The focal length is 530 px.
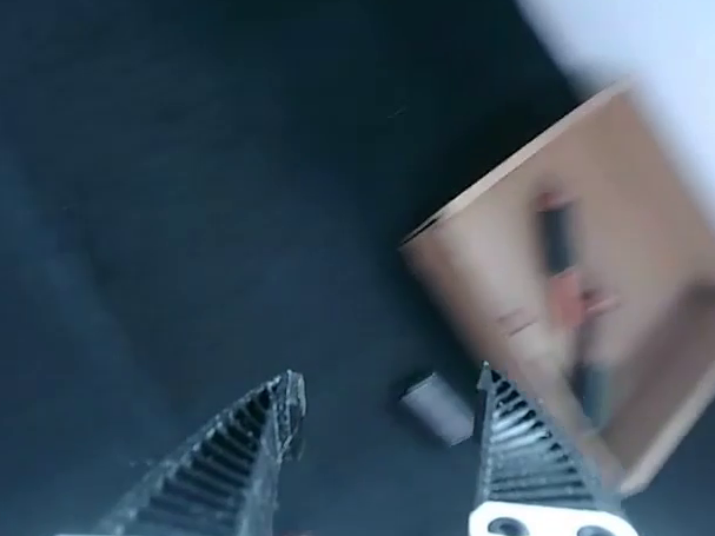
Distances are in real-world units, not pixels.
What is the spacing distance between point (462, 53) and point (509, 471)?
10.76 inches

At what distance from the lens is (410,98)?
29.1 cm

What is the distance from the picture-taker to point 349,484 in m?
0.255

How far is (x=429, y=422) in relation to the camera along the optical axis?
270 mm

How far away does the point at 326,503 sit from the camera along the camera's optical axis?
0.250 m

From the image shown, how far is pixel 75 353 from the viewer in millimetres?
223

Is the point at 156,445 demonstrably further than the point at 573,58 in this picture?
No

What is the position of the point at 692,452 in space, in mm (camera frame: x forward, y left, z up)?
(318, -197, -109)

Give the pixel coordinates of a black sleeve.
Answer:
[434, 409]

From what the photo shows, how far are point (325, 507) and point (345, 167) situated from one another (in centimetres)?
16.3

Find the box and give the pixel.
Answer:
(569,279)

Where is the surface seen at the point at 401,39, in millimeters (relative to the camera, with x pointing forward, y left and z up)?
(293, -24, 126)

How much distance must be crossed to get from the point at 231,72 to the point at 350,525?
224mm

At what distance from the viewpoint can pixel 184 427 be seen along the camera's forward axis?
0.756 feet

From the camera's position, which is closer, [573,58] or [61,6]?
[61,6]

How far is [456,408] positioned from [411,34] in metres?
0.203

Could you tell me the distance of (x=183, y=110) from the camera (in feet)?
0.834

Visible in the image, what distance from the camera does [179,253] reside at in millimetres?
244
